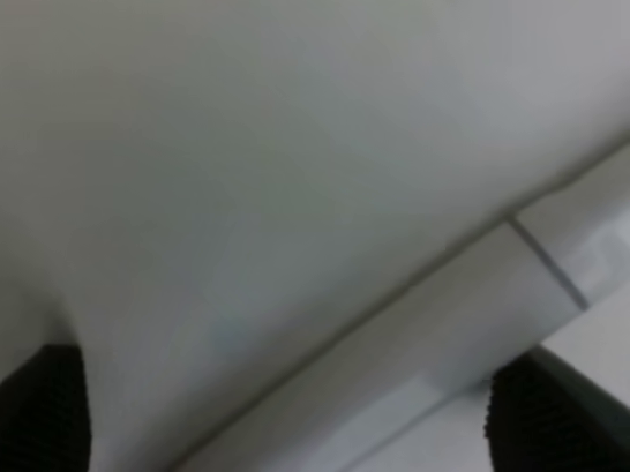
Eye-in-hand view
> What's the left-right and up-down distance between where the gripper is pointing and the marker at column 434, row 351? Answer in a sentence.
That's 2.7 centimetres right and 0.1 centimetres up.
